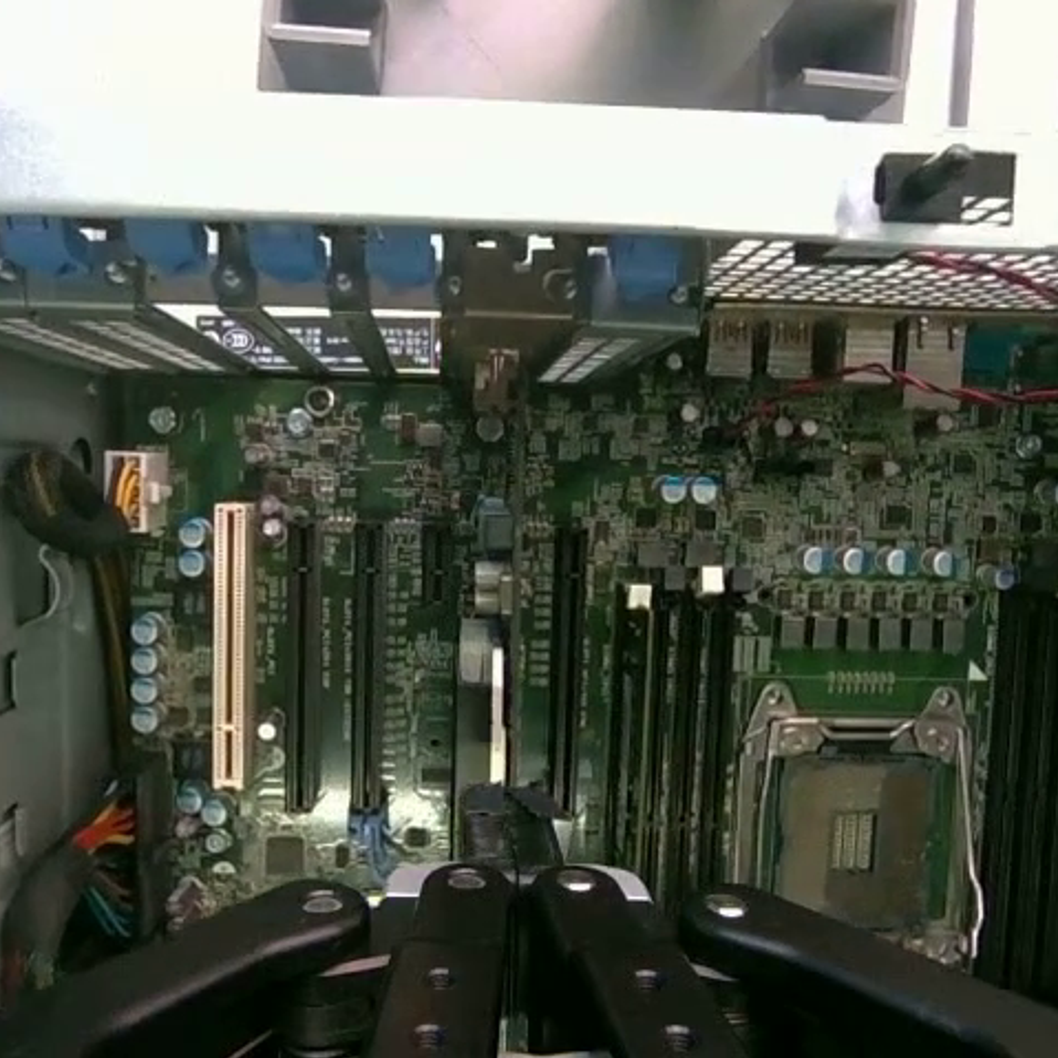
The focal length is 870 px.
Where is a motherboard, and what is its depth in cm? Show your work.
Pixel: (690, 601)
Endpoints: (133, 638), (998, 656)
Apparent size = sqrt((998 - 133)^2 + (656 - 638)^2) = 865 px
True size ≈ 27.2 cm
Distance = focal length * true size / apparent size = 870 * 27.2 / 865 = 27.4 cm
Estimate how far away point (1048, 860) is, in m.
0.28
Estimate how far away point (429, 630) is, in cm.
27.2
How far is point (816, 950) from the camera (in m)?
0.09
